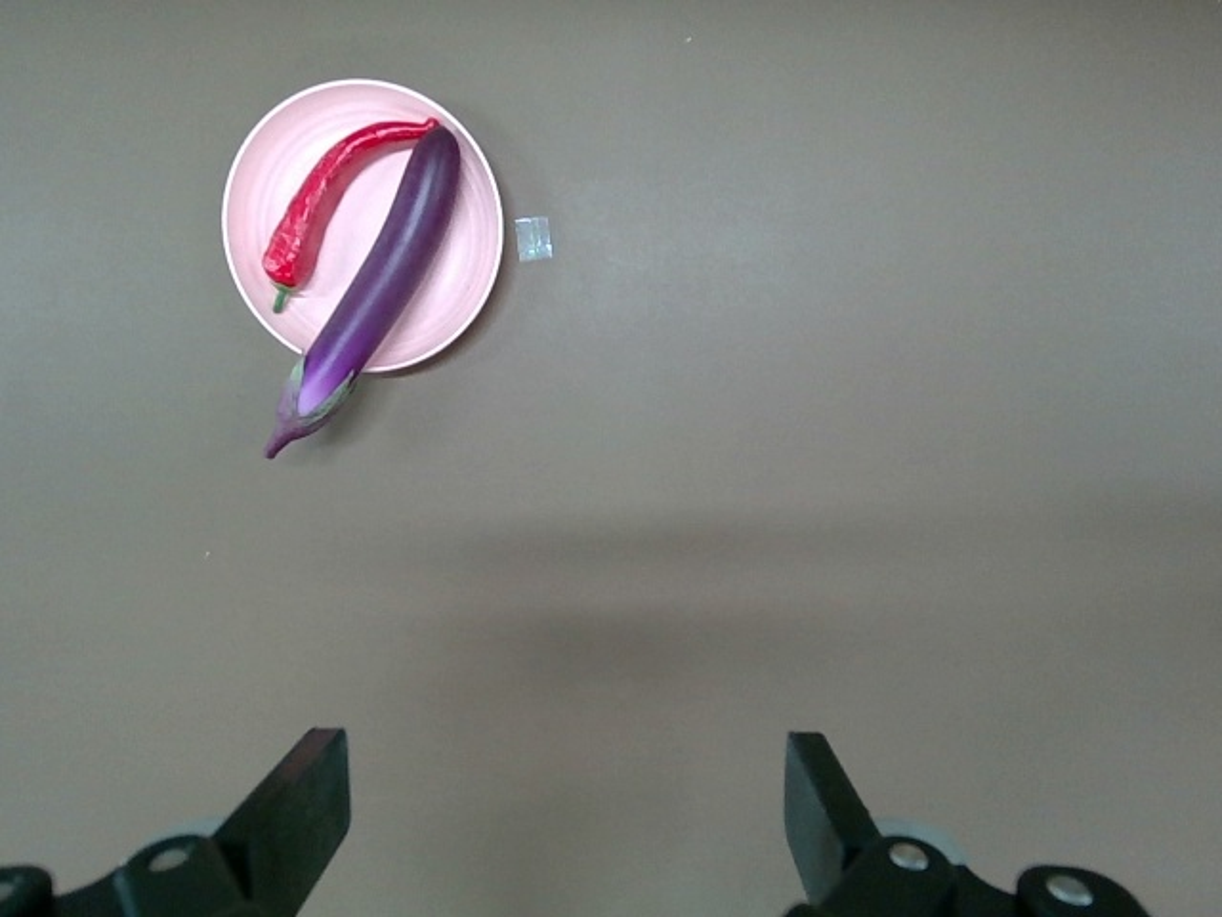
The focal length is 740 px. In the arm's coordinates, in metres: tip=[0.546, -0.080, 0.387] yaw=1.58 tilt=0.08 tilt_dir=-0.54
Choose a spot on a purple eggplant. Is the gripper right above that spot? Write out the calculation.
Purple eggplant: pixel (319, 383)
Where the gripper would land: (625, 467)
Offset right in the picture ≈ -0.200 m
Offset up in the picture ≈ 0.070 m
Picture right, in the arm's axes = (cos(yaw), sin(yaw)) = (cos(1.58), sin(1.58)) = (-0.009, 1.000)
Picture up, in the arm's axes = (-sin(yaw), cos(yaw)) = (-1.000, -0.009)
Move = offset right · picture right + offset up · picture up = -0.200 · (-0.009, 1.000) + 0.070 · (-1.000, -0.009) = (-0.068, -0.201) m
Goal = tip + move = (0.546, -0.080) + (-0.068, -0.201) = (0.478, -0.281) m
Distance to move = √((-0.068)² + (-0.201)²) = 0.212 m
Lined up (within 0.02 m)? 0.212 ≥ 0.02, so no
